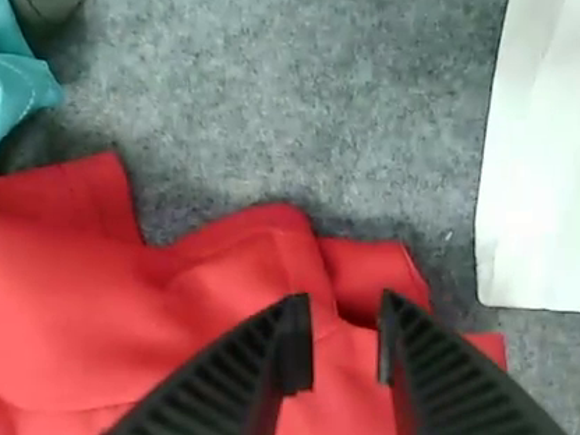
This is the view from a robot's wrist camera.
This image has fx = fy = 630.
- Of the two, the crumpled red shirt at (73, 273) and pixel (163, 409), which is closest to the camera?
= pixel (163, 409)
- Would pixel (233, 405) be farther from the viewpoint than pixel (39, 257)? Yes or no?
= No
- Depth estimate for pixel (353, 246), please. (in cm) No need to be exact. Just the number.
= 18
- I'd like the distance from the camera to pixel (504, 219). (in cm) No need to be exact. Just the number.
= 19
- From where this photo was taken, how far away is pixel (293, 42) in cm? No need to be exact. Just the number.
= 17
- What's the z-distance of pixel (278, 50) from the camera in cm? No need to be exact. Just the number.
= 17
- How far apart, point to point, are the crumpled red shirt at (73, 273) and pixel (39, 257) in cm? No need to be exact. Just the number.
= 1
